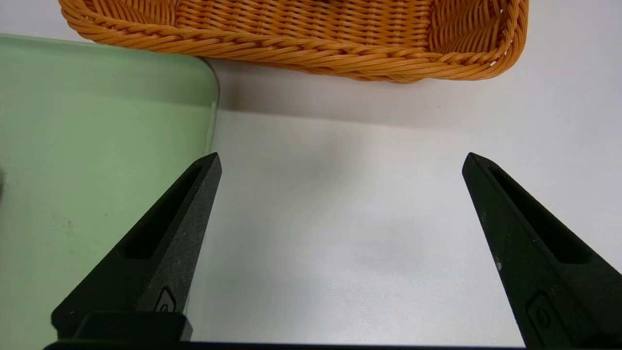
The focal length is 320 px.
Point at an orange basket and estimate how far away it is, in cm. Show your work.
Location: (302, 48)
Opposite edges: (95, 42), (526, 42)
Apparent size = 526 − 95 = 431 px
Actual size ≈ 27.0 cm
Depth = focal length × actual size / apparent size = 320 × 27.0 / 431 = 20.0 cm
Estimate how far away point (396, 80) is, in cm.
27.2
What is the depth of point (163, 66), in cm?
27.9
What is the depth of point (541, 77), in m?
0.292
